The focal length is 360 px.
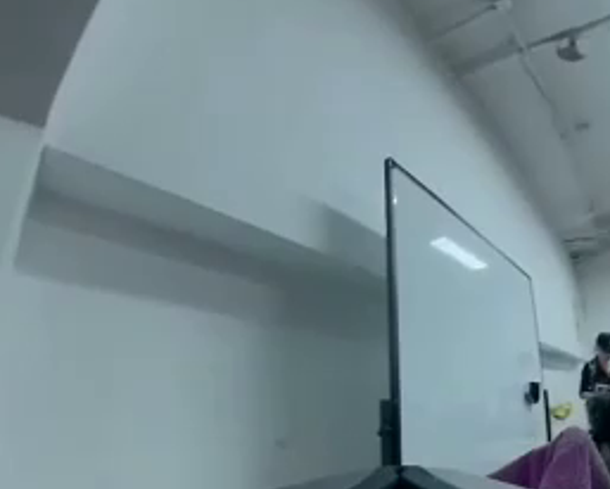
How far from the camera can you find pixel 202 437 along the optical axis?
26.23 inches

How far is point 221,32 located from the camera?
0.825 meters

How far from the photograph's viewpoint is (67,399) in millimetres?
545

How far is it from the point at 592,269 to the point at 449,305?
14.986 ft

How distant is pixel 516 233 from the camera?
222.4 cm

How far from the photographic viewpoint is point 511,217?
88.11 inches

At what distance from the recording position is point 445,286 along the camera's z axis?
894mm

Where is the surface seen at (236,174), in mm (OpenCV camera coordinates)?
(-139, -141, 738)

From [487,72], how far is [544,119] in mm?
715

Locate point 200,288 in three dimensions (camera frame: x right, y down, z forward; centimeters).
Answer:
(-22.3, 9.0, 76.9)

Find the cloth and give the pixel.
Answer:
(561, 461)

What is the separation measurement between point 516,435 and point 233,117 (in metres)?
1.271

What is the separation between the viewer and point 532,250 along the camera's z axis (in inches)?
98.82

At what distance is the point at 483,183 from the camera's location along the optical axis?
1.917m

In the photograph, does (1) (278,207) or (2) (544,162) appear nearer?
(1) (278,207)

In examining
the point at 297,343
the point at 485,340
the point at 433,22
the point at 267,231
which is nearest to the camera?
the point at 267,231

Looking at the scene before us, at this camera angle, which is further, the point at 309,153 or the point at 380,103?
the point at 380,103

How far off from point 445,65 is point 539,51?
26.62 inches
